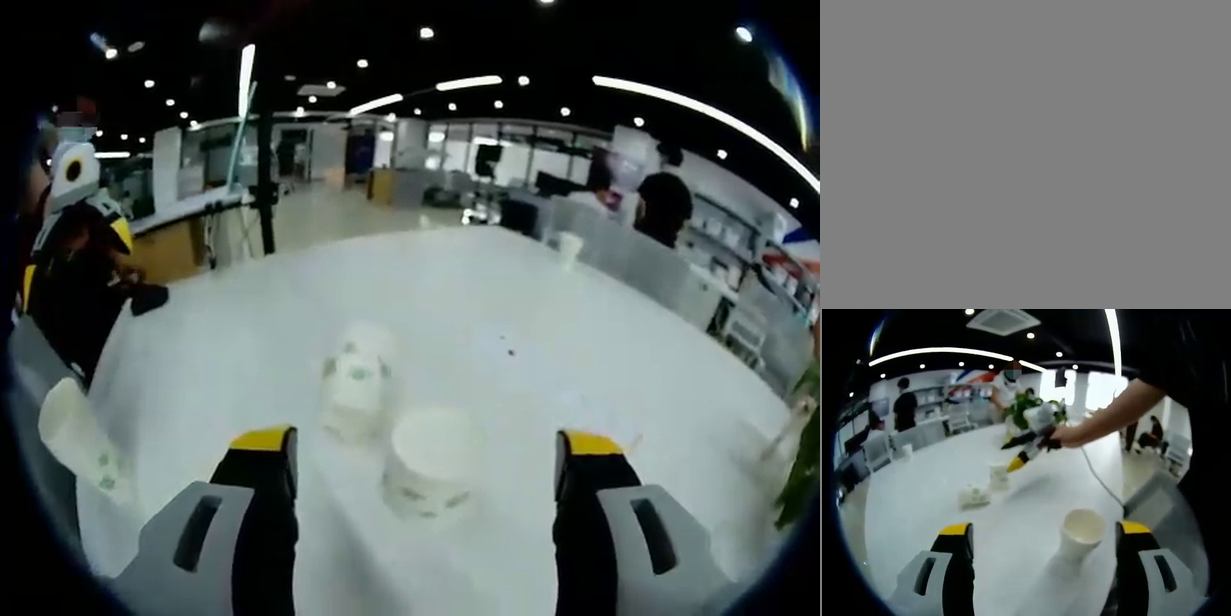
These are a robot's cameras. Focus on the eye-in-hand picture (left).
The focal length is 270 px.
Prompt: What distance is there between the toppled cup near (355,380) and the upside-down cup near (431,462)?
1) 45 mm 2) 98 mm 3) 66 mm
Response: 2) 98 mm

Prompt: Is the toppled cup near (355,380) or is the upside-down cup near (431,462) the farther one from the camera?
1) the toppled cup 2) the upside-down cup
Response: 1) the toppled cup

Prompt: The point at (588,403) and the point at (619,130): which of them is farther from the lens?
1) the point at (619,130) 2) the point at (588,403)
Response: 1) the point at (619,130)

